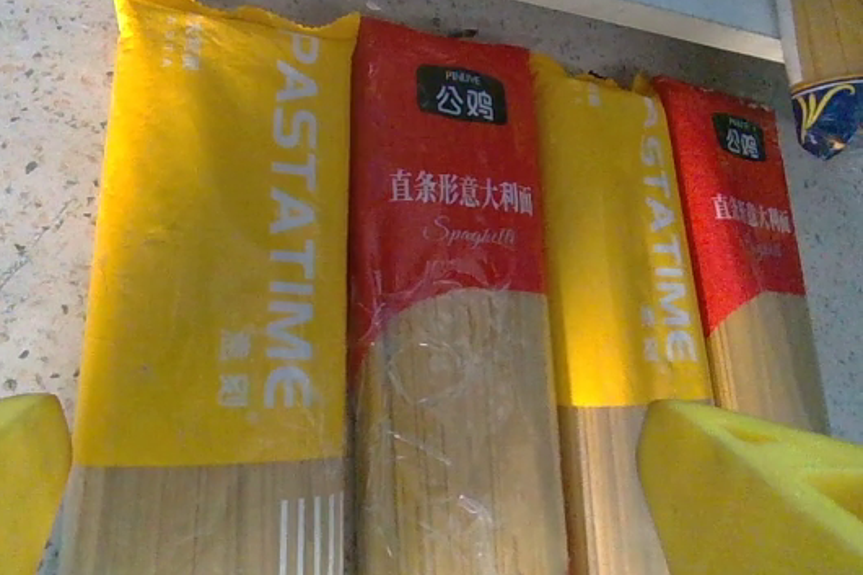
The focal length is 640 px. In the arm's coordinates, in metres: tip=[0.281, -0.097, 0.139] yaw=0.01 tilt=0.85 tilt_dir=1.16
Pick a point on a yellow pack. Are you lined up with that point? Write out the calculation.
Yellow pack: pixel (214, 364)
Going straight down, the gripper lands at: (203, 409)
Gap right in the image ≈ 0.002 m
Gap up in the image ≈ 0.013 m
Image right, in the arm's axes = (cos(yaw), sin(yaw)) = (cos(0.01), sin(0.01)) = (1.000, 0.010)
Image up, in the arm's axes = (-sin(yaw), cos(yaw)) = (-0.010, 1.000)
Move = gap right * image right + gap up * image up = 0.002 * (1.000, 0.010) + 0.013 * (-0.010, 1.000) = (0.002, 0.013) m
New position = tip + move = (0.281, -0.097) + (0.002, 0.013) = (0.283, -0.084) m
Length of the move = sqrt(0.002^2 + 0.013^2) = 0.013 m
Lined up (within 0.02 m)? 0.013 < 0.02, so yes
